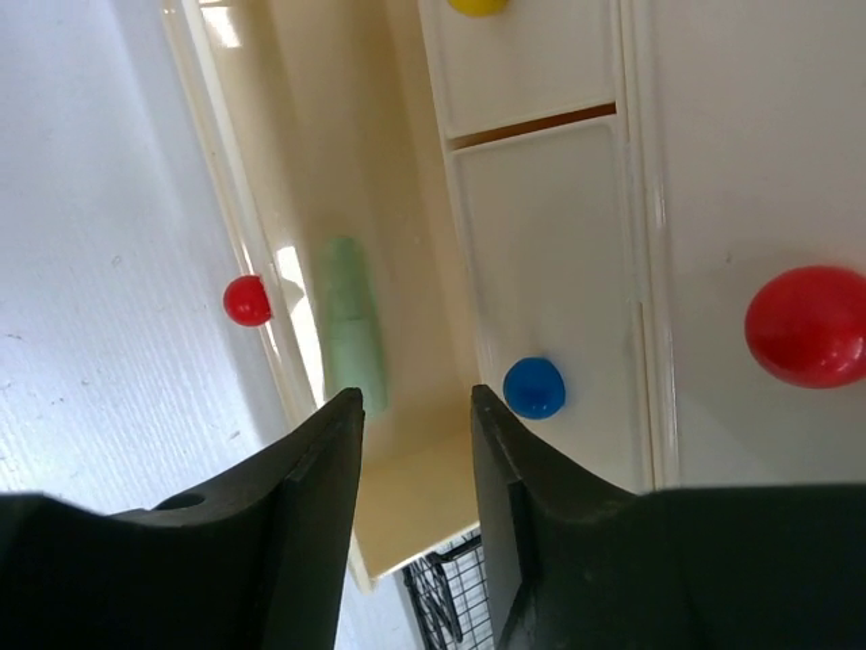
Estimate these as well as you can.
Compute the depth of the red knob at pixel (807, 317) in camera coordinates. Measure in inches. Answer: 3.1 in
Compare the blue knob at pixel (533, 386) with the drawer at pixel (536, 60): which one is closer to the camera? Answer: the drawer
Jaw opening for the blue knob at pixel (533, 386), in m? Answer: 0.018 m
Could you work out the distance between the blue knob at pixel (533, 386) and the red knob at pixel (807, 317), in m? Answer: 0.085 m
